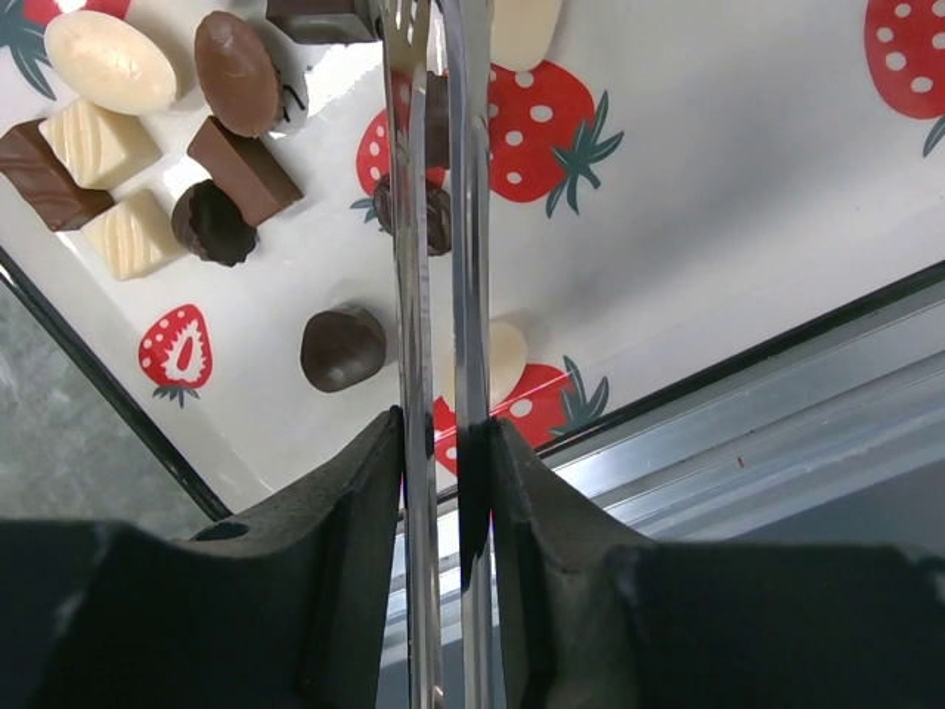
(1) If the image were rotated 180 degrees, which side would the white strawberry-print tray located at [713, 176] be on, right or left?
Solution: left
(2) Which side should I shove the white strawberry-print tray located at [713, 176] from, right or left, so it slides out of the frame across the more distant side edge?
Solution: right
